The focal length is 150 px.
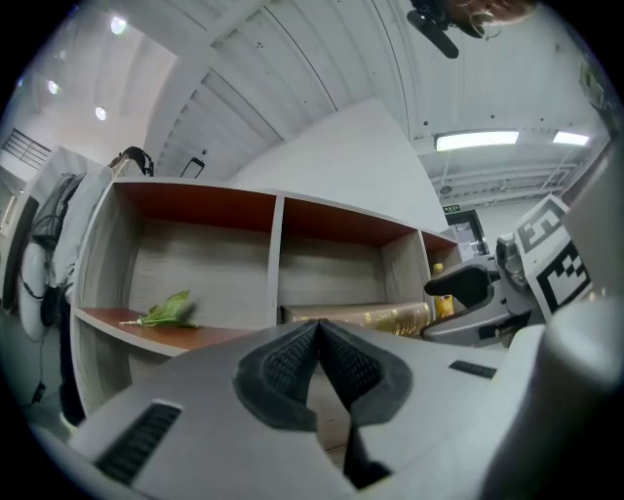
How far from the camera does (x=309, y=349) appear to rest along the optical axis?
93mm

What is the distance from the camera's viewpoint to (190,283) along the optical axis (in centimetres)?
22.7

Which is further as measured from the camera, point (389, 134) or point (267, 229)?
point (389, 134)

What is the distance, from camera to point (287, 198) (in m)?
0.203

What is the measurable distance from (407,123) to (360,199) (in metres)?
1.480

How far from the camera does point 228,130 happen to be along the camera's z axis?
1.325m

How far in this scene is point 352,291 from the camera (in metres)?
0.336

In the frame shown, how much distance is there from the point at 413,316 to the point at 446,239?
0.317 meters

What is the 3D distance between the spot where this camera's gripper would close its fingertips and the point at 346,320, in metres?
0.056

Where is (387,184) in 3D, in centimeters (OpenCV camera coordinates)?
(39.7, -34.6, 71.0)

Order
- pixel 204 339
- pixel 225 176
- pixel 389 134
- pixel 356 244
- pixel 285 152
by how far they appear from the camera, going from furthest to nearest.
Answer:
1. pixel 225 176
2. pixel 285 152
3. pixel 389 134
4. pixel 356 244
5. pixel 204 339

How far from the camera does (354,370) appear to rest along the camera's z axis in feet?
0.207

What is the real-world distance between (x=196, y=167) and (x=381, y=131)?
2003mm

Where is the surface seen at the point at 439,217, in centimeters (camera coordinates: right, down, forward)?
(55.7, -13.7, 53.2)

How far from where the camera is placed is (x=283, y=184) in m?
1.192

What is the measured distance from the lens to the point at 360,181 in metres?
0.806

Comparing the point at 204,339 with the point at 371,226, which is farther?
the point at 371,226

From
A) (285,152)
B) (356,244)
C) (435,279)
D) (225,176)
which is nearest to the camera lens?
(435,279)

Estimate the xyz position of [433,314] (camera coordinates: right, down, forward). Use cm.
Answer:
(23.8, 13.3, 23.1)

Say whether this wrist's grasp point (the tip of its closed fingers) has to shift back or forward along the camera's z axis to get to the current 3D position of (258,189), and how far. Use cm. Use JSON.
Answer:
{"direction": "forward", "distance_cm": 8.0}

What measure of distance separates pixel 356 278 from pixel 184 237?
396 mm

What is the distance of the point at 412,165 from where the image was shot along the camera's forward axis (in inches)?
25.86

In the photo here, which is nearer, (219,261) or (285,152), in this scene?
(219,261)

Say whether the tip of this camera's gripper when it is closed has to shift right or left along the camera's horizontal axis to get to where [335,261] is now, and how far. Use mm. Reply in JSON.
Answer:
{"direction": "right", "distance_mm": 44}

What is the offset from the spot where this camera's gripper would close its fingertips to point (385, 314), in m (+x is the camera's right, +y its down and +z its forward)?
(0.084, 0.032, 0.058)

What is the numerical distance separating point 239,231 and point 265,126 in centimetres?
177.5

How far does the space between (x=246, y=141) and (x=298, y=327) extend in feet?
7.050
